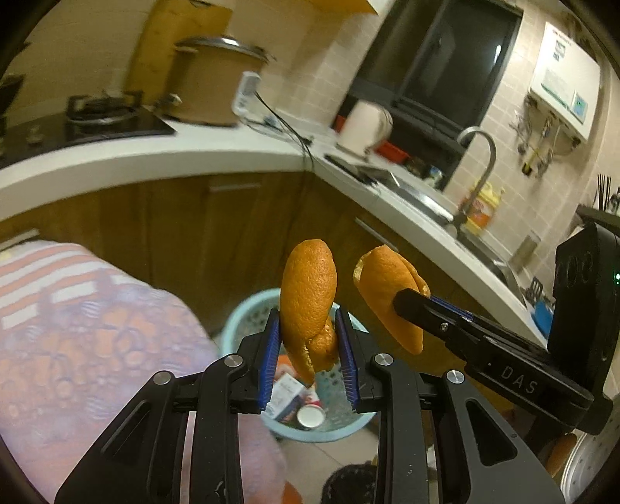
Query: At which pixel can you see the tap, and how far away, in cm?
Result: (493, 156), 61.9 cm
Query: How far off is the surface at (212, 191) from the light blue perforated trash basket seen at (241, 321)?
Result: That's roughly 27.7 cm.
